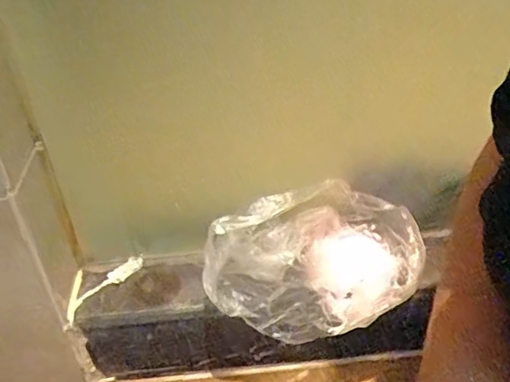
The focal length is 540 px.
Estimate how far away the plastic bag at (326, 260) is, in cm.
48.6
